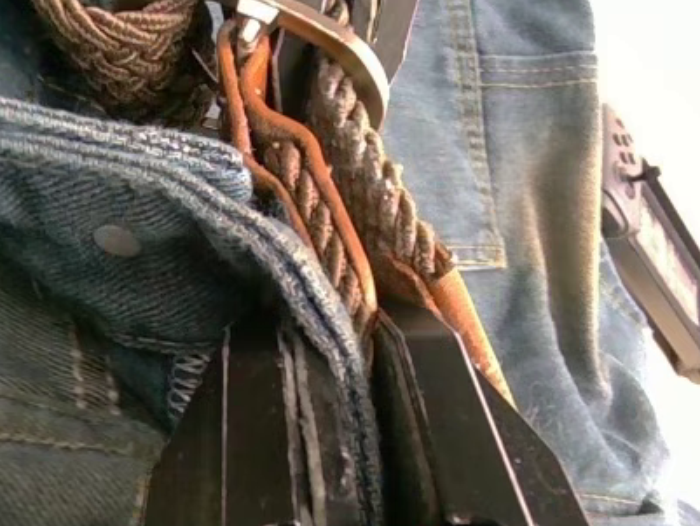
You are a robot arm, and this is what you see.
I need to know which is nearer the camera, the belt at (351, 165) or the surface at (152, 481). The surface at (152, 481) is closer to the camera.
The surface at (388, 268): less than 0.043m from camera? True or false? False
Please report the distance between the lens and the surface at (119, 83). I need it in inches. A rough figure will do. Estimated at 4in.
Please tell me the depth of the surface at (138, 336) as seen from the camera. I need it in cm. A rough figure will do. That's 10cm.
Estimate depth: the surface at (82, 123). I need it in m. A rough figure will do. Around 0.08m.
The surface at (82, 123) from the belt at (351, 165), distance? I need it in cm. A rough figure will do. Close to 3cm.
